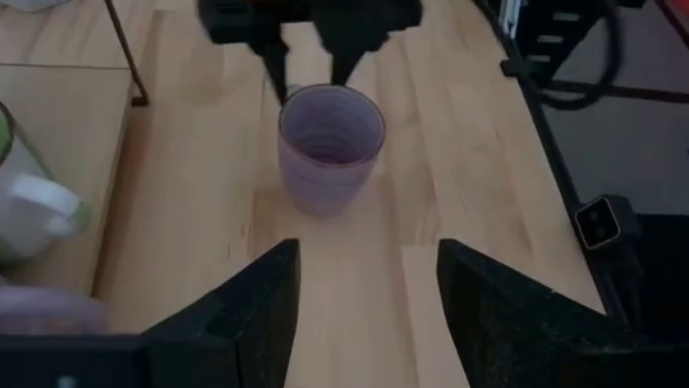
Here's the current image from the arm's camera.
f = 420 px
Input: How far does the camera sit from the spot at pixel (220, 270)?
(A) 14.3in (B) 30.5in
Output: A
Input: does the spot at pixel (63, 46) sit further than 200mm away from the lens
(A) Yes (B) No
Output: A
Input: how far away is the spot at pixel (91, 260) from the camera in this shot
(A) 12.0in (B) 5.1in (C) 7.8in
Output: A
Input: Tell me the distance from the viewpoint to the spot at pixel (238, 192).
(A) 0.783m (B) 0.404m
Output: B
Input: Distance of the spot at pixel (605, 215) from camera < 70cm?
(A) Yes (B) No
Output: A
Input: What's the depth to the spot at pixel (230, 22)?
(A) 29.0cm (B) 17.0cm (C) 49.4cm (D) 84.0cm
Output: A
